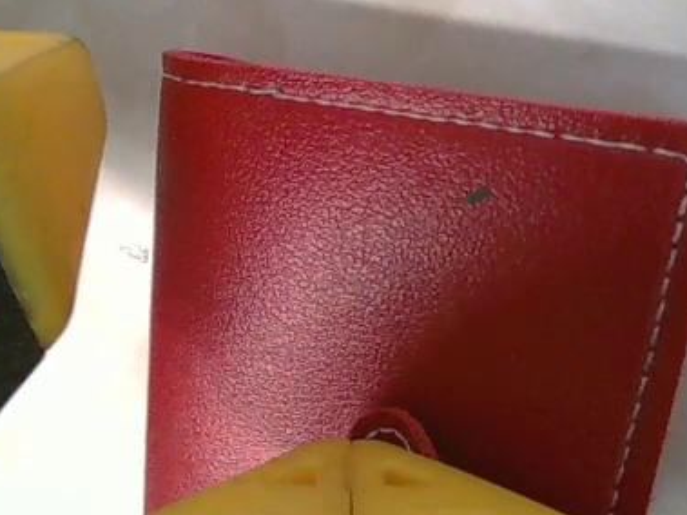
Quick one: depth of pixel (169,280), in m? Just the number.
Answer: 0.105
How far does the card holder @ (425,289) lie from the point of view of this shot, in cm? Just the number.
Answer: 8.5
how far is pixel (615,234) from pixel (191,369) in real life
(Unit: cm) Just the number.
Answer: 6.4
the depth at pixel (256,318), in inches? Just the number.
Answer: 3.9
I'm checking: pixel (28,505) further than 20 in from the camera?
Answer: no
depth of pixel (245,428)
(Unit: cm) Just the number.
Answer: 10.5
